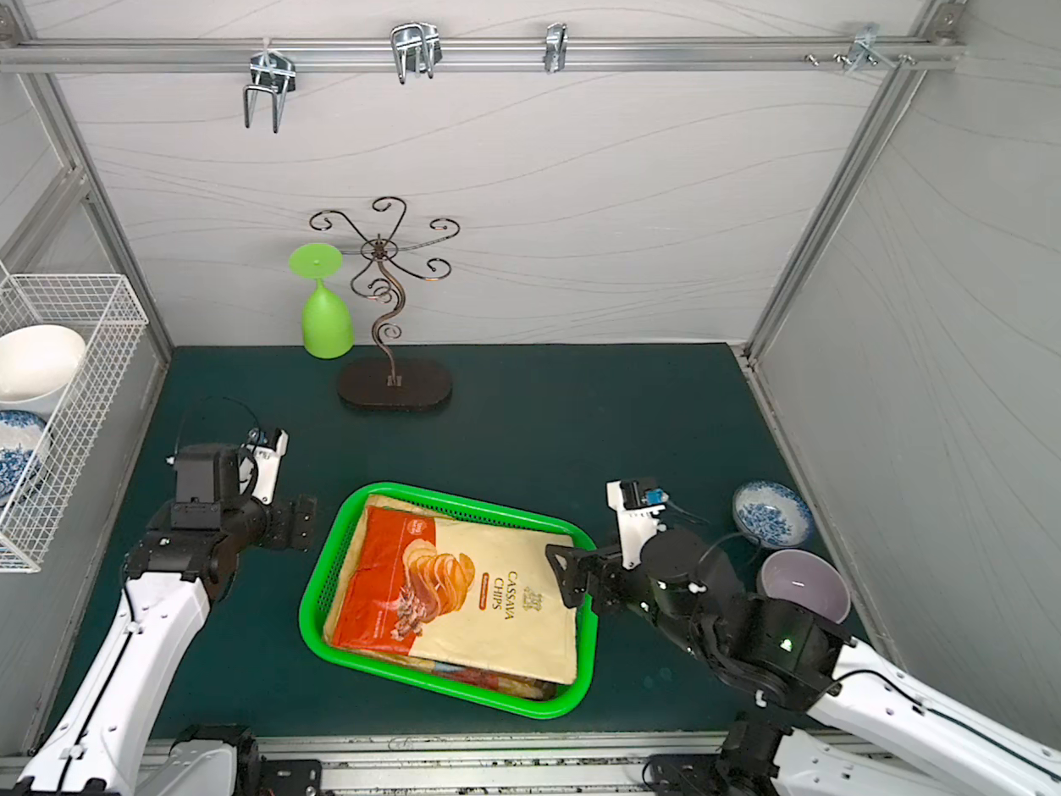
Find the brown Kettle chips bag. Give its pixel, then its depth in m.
(506, 684), 0.788 m
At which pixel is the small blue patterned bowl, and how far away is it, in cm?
(774, 515), 99.3 cm
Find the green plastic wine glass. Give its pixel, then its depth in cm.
(328, 339), 98.8 cm
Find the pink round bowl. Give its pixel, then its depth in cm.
(806, 580), 90.6 cm
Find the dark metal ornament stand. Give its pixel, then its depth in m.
(367, 384), 1.171 m
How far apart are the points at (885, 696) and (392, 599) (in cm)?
50.3
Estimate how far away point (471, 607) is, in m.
0.786
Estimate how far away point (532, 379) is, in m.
1.215
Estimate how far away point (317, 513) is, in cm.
75.6
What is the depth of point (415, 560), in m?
0.810
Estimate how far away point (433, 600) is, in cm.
77.9
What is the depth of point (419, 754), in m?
0.780
